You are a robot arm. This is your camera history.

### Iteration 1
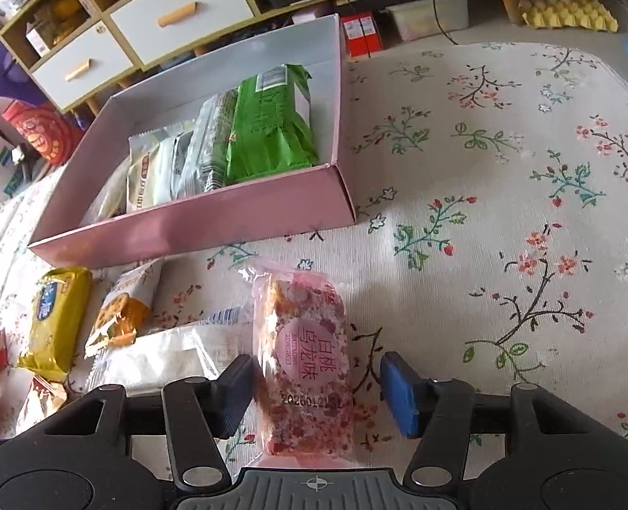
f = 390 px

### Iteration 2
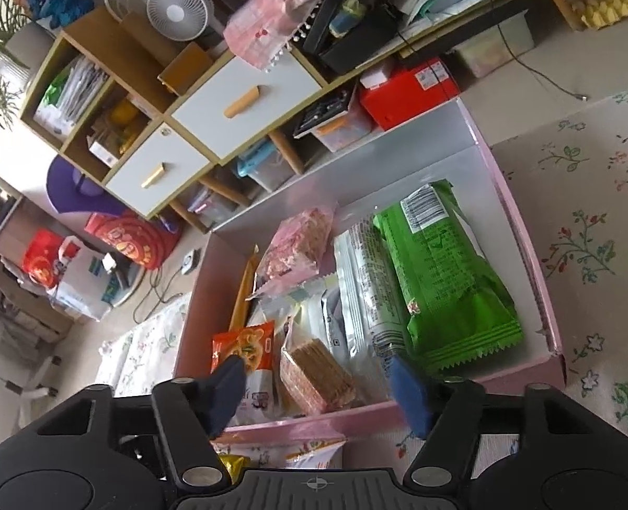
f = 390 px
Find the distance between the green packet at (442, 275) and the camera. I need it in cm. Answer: 17.7 cm
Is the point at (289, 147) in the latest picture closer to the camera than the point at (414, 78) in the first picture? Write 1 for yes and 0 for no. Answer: 0
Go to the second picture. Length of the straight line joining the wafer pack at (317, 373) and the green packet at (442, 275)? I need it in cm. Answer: 7.8 cm
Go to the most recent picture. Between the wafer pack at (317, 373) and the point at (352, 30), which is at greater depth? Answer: The point at (352, 30)
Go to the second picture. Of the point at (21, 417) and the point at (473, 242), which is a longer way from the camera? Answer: The point at (21, 417)
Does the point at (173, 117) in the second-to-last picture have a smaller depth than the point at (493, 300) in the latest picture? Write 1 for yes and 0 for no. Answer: 0
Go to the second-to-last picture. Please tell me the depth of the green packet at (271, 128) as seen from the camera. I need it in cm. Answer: 21.4 cm
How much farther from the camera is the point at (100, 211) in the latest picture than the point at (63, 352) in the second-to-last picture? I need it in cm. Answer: 104.7 cm
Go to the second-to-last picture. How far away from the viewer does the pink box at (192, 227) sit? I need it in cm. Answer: 22.0 cm
